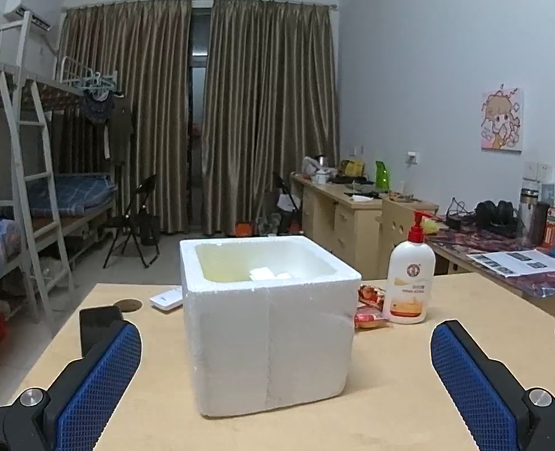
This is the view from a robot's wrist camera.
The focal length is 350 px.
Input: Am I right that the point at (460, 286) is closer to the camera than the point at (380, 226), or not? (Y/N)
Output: Y
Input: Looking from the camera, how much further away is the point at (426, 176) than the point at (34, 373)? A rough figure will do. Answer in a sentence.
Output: I'd say 1.7 metres.
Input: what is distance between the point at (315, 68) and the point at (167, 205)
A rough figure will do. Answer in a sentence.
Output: It's about 2.3 metres.
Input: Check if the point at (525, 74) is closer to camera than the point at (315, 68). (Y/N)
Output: Y
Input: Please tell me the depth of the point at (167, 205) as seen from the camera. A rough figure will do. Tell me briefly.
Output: Somewhere near 3.8 metres.
